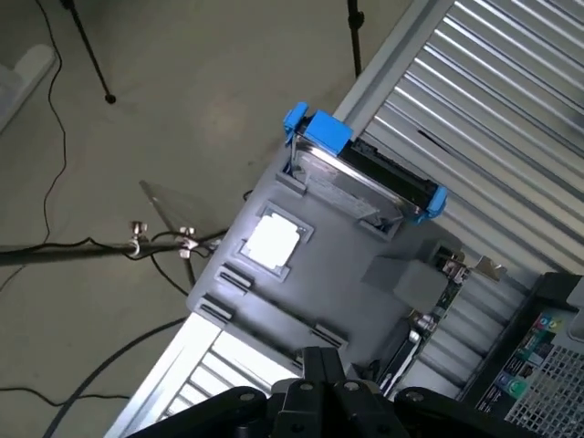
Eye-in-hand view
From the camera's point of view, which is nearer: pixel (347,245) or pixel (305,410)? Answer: pixel (305,410)
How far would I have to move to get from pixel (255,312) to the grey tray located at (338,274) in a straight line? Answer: 0.094m
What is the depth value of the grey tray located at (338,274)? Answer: 0.374m
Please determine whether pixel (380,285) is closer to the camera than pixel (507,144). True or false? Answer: true
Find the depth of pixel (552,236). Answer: 0.381m
